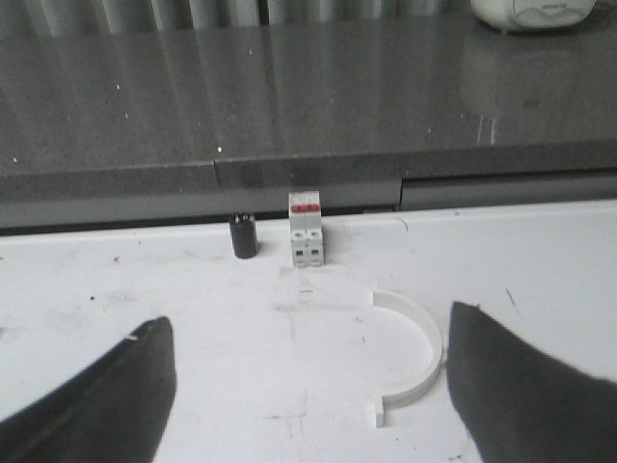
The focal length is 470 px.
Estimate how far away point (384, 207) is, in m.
0.619
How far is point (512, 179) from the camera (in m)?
0.596
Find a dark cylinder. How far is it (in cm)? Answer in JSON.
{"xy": [241, 221], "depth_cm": 53.0}
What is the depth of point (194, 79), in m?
0.788
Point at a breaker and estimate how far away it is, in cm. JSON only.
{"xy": [305, 206], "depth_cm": 51.4}
